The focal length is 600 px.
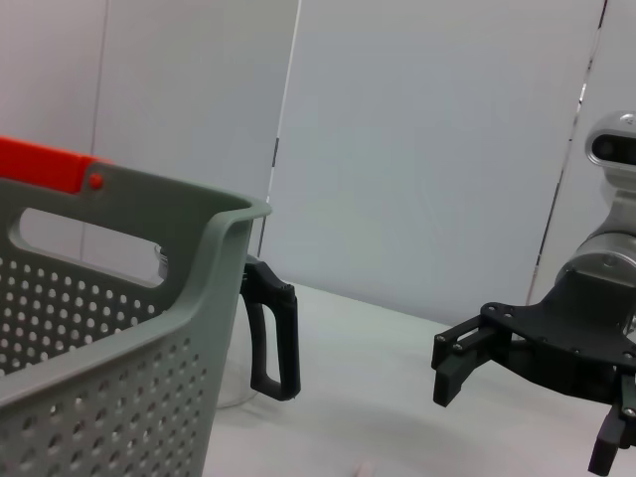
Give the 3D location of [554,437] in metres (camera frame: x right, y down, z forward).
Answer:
(0.213, 0.172, 0.538)

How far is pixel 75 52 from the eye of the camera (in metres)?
0.72

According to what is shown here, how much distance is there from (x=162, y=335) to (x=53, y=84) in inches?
24.32

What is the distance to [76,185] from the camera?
0.35m

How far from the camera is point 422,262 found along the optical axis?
82.1 cm

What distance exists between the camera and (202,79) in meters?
0.79

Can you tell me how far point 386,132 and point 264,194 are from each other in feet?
0.62

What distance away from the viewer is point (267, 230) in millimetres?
889

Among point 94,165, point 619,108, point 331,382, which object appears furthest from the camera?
point 619,108

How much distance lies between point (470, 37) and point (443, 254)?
10.93 inches

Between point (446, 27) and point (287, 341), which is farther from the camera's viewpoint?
point (446, 27)

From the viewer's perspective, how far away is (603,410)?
61.6cm

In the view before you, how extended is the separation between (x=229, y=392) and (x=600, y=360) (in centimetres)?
28.9

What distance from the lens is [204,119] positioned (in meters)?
0.80

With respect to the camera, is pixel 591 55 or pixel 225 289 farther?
pixel 591 55

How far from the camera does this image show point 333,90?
2.704 ft

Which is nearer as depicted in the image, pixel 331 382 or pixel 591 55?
pixel 331 382

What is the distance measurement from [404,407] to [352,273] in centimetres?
33.2

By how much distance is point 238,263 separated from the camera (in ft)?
0.89

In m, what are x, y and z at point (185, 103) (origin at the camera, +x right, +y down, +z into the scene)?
(-0.164, -0.181, 0.792)

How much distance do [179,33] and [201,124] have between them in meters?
0.12

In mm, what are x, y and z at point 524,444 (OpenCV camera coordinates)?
(179, 171, 515)

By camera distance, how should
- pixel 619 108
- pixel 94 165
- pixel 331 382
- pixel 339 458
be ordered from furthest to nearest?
pixel 619 108 > pixel 331 382 > pixel 339 458 > pixel 94 165
